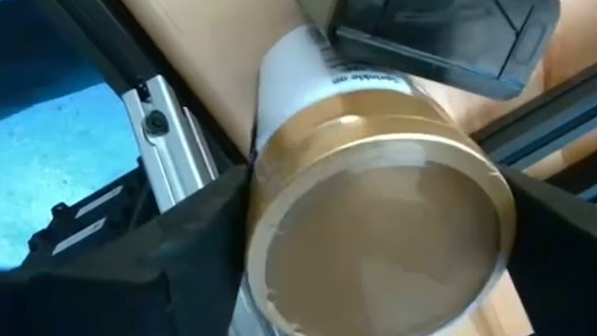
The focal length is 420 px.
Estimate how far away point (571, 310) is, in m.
0.076
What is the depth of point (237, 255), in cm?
8.2
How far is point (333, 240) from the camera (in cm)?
8.3
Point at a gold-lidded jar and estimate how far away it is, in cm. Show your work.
Location: (382, 219)
Edge pixels: (252, 182), (513, 200)
Apparent size = √((513 - 252)² + (200 - 182)²) = 262 px
Actual size ≈ 5.4 cm
Distance = focal length × actual size / apparent size = 420 × 5.4 / 262 = 8.7 cm
